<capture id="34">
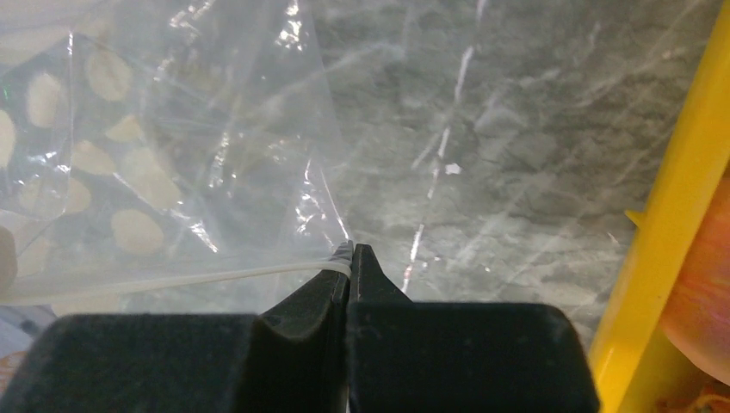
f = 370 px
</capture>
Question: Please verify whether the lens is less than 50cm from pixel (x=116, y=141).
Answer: Yes.

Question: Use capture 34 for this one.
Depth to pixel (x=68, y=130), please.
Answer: 31.6cm.

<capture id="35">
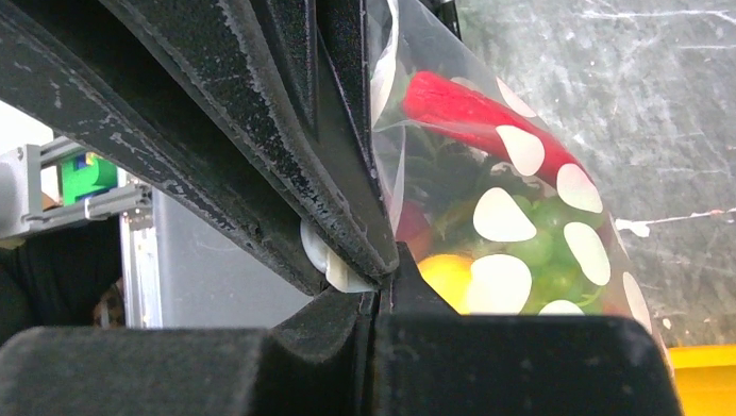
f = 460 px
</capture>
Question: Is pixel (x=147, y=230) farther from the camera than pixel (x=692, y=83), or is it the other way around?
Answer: Pixel (x=147, y=230).

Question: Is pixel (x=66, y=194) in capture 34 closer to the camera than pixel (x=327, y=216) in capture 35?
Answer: No.

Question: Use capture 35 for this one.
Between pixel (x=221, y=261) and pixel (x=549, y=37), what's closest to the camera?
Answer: Pixel (x=549, y=37).

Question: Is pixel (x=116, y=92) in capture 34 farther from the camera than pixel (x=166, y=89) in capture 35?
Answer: Yes.

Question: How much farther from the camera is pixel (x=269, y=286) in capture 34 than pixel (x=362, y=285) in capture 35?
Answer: 17.5cm.

